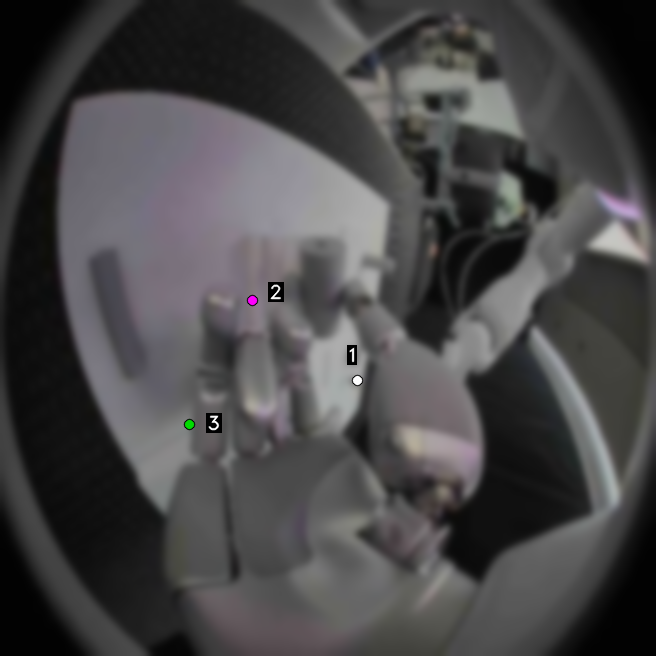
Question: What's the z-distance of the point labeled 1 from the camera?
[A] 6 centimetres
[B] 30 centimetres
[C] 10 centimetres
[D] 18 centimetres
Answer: B

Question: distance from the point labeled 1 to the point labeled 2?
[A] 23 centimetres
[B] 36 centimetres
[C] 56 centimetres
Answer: A

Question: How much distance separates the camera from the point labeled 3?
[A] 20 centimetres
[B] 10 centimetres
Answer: B

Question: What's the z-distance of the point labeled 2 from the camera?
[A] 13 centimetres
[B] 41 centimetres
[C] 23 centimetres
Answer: A

